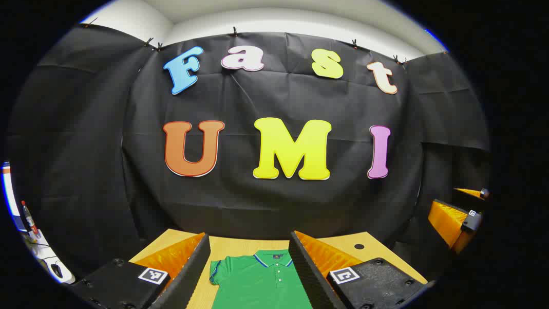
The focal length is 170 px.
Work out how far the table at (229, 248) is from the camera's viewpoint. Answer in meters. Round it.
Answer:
About 0.56m.
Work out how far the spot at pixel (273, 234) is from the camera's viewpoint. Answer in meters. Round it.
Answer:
About 0.68m.
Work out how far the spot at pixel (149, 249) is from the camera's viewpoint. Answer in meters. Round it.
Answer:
About 0.40m.
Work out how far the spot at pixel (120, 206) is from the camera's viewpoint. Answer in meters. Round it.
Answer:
About 0.50m.
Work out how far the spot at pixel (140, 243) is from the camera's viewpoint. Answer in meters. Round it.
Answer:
About 0.55m.
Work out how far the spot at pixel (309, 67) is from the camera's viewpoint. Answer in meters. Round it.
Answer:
About 0.76m.
